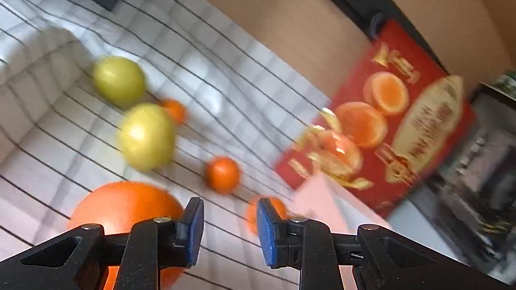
<question>What's the yellow fruit near 146,131's width, in cm? Reply in plain English.</question>
<answer>5.8 centimetres, roughly.</answer>
<question>To grasp the orange near 221,170, what opening width is needed, in cm? Reply in plain English.</question>
<answer>About 4.0 centimetres across.</answer>
<question>When you look at this photo, can you tell me which of the two, the orange near 221,170 or the yellow fruit near 146,131, is positioned farther away from the camera that took it? Reply in plain English.</question>
<answer>Looks like the orange.</answer>
